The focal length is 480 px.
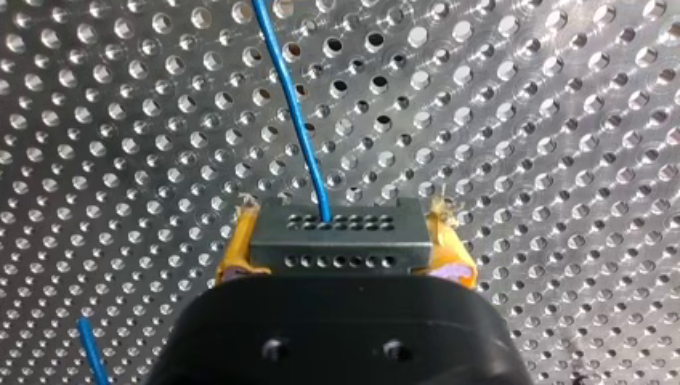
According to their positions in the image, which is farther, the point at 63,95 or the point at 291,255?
the point at 63,95

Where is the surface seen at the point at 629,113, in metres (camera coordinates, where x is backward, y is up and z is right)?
(-0.228, 0.044, 0.135)

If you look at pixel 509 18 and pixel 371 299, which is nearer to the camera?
pixel 371 299

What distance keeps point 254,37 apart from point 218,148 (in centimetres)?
6.3

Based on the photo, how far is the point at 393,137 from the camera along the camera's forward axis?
247 mm

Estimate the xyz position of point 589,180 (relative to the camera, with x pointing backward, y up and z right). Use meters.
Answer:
(-0.250, 0.013, 0.127)

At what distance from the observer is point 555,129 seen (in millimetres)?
236

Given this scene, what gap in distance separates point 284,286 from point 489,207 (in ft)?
0.653

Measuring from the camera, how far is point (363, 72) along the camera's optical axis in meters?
0.232

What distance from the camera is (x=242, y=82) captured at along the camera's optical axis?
0.797 ft

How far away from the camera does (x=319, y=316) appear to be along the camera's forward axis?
0.259 feet

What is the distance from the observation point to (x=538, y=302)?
292mm

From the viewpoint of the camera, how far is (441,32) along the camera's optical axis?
0.219 m

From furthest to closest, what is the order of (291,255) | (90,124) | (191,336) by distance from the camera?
(90,124), (291,255), (191,336)

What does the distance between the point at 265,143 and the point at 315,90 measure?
0.040m

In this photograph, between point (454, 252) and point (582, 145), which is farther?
point (582, 145)

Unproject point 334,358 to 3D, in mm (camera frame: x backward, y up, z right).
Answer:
(-72, -23, -1)

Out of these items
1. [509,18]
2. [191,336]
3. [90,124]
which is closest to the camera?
[191,336]

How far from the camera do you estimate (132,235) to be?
0.986 ft

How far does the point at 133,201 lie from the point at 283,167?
94 mm

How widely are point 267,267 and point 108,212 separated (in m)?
0.217

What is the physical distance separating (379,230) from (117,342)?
311mm

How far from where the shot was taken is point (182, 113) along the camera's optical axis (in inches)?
9.95
